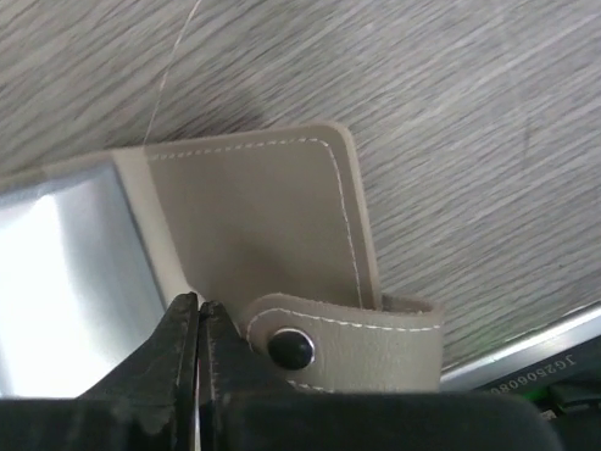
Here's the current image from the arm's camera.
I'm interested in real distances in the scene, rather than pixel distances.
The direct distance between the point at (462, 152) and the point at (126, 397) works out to 124 mm.
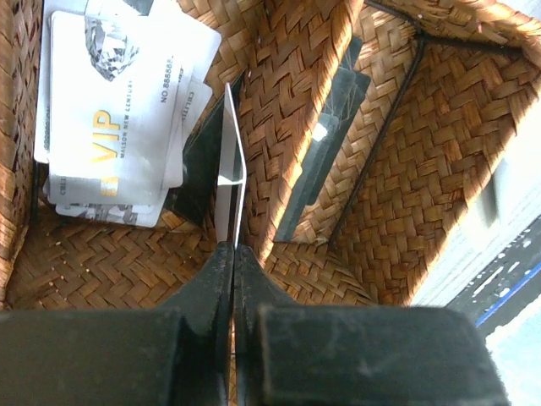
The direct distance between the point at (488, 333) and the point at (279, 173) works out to 394 mm.
